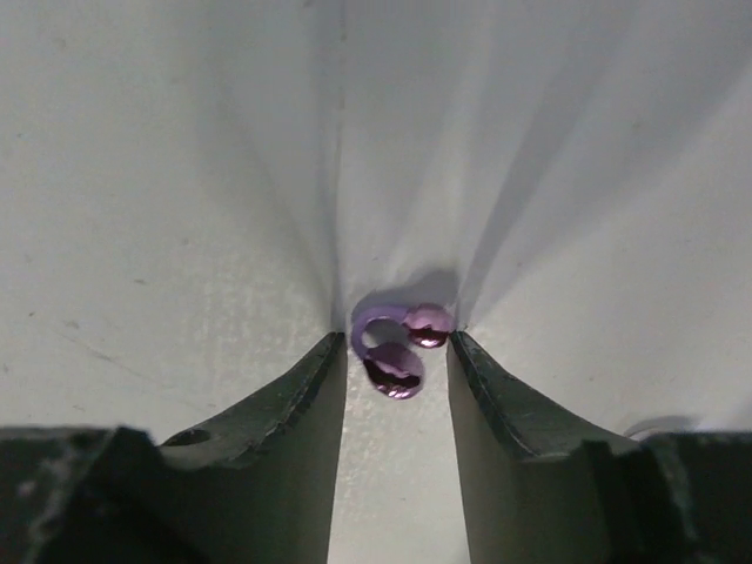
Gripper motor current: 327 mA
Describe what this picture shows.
Two dark gripper fingers are on either side of a small, shiny purple curved object with rounded ends, on a pale, marked surface.
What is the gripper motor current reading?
327 mA
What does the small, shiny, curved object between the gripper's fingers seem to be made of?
Shiny metal or glossy plastic
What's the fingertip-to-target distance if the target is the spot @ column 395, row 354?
about 4 millimetres
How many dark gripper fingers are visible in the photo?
Two
